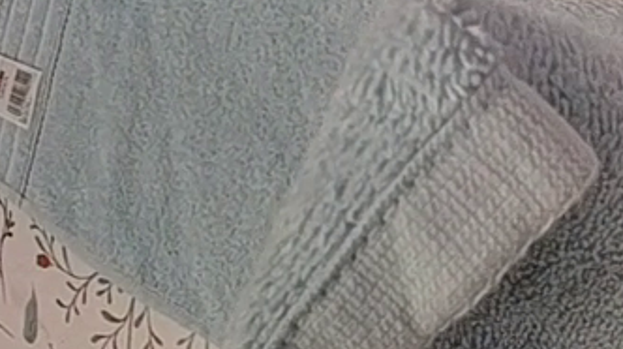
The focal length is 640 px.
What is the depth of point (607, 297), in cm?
12.3
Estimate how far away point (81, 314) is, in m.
0.28
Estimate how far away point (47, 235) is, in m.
0.30
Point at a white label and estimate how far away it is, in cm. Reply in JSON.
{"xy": [10, 81], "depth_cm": 31.1}
